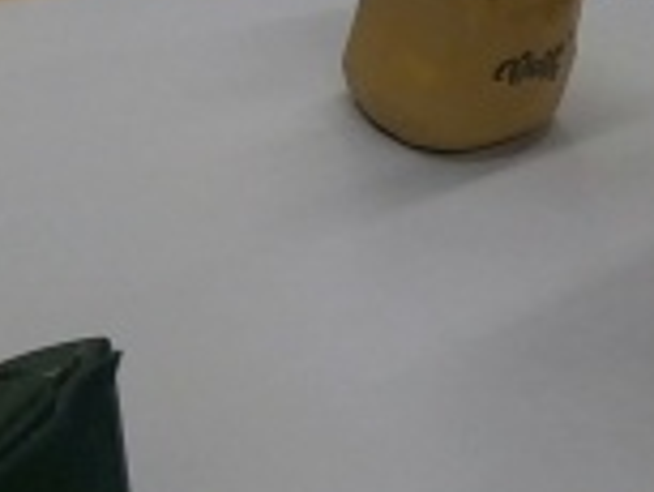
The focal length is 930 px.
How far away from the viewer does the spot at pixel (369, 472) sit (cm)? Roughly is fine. It's 22 cm away.
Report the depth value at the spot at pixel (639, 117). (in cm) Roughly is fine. 37 cm, roughly.
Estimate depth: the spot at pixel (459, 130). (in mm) About 323 mm.
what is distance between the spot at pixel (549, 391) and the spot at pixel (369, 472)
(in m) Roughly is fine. ~0.06 m
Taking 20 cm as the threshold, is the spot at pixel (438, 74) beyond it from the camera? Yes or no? yes
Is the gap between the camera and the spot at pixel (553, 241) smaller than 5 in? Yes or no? no
